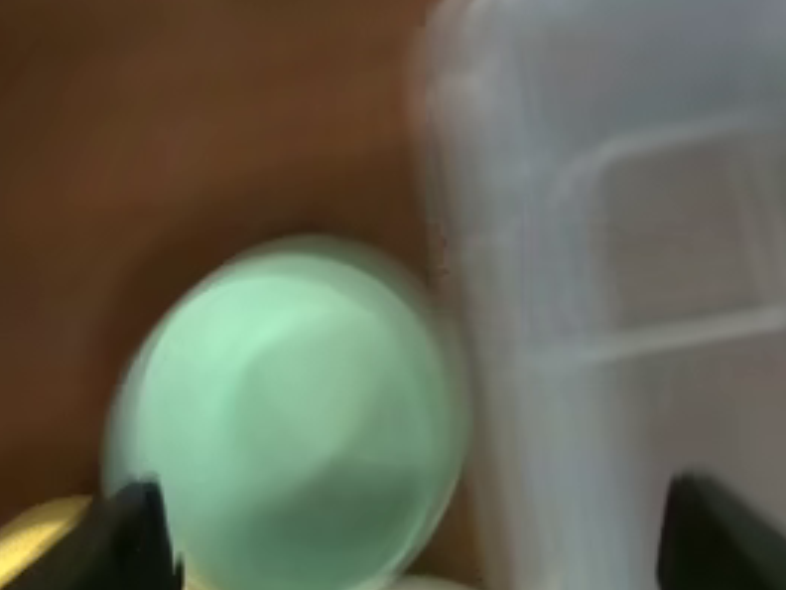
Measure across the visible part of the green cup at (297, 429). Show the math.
Real size: about 12.3 cm
Edge pixels: (185, 296), (410, 562)
Size in the image = sqrt((410 - 185)^2 + (562 - 296)^2) = 348 px
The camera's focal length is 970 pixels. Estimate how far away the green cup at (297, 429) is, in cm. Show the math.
Distance = focal length * real size / size in the image = 970 * 12.3 / 348 = 34.3 cm
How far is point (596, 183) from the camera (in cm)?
37.2
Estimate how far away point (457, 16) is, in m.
0.407
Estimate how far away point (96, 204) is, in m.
0.430
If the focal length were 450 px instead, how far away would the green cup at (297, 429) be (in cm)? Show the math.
Distance = focal length * real size / size in the image = 450 * 12.3 / 348 = 15.9 cm
